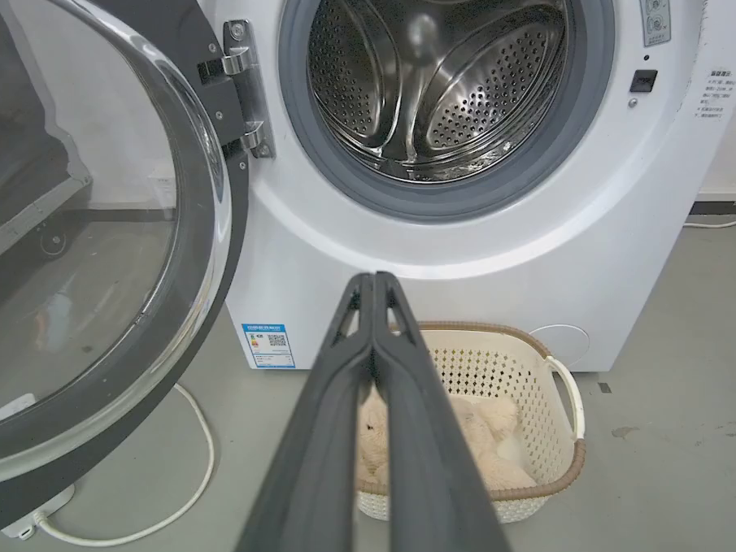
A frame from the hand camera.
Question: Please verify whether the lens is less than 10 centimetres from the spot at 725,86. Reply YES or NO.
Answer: NO

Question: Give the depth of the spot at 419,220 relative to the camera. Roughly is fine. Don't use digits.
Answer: fifty-one centimetres

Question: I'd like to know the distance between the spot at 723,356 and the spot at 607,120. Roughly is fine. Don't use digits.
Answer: fifty-seven centimetres

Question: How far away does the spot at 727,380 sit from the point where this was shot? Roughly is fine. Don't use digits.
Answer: sixty-five centimetres

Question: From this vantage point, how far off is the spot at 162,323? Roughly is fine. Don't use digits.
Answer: thirty-four centimetres

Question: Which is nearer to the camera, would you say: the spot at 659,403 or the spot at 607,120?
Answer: the spot at 607,120

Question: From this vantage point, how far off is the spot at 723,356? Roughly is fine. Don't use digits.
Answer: sixty-eight centimetres

